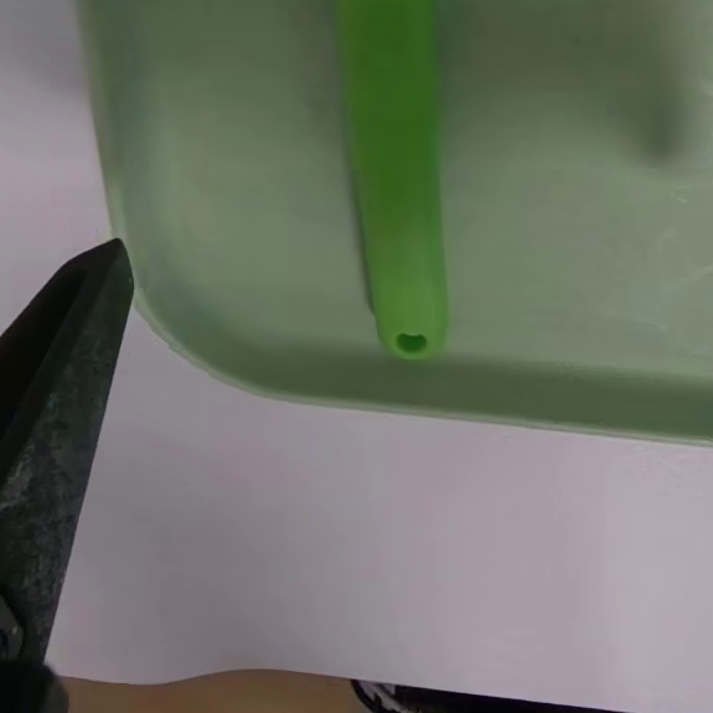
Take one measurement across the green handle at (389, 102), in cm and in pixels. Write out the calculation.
Actual span ≈ 1.6 cm
Edge pixels: (344, 107), (438, 98)
Apparent span = √((438 − 344)² + (107 − 98)²) = 94 px
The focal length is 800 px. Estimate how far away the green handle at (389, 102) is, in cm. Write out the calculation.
Distance = focal length × actual span ÷ apparent span = 800 × 1.6 ÷ 94 = 13.6 cm
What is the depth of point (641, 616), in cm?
22.9
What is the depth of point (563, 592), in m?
0.226
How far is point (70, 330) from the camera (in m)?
0.100
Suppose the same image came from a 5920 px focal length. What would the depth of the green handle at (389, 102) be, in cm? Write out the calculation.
Distance = focal length × actual span ÷ apparent span = 5920 × 1.6 ÷ 94 = 100.8 cm
